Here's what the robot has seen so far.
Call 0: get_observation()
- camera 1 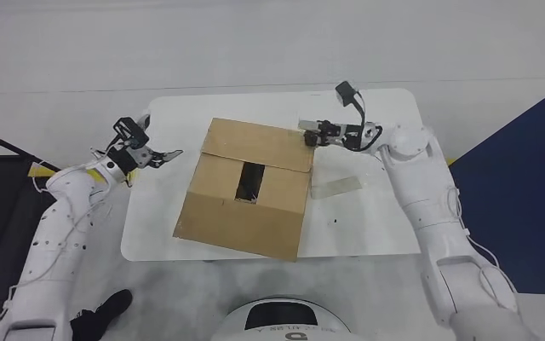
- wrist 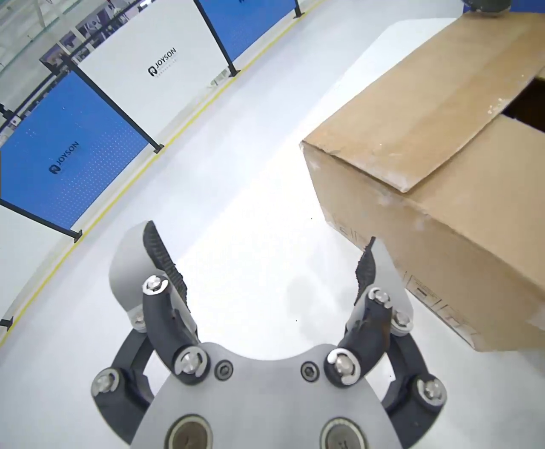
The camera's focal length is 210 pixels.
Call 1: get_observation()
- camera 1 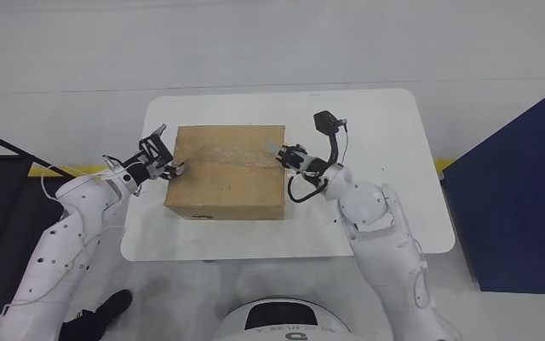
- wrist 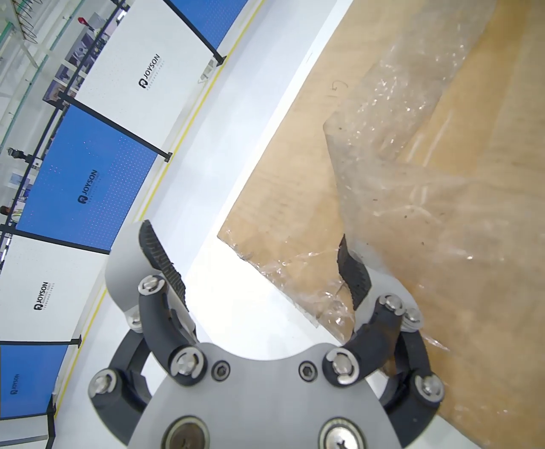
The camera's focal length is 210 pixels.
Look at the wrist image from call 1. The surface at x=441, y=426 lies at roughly 0.5 feet from the camera.
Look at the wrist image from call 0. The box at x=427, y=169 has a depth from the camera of 0.4 feet.
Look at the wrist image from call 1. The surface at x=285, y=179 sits 0.5 feet from the camera.
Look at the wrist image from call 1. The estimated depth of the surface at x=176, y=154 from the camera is 8.1 feet.
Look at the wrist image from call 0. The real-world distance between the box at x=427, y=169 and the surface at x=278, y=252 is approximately 0.8 feet.
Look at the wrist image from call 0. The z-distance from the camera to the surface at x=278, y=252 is 1.1 feet.
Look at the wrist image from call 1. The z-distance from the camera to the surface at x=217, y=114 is 7.0 feet.
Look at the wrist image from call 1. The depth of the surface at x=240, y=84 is 6.8 feet.
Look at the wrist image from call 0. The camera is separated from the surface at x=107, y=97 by 6.5 feet.
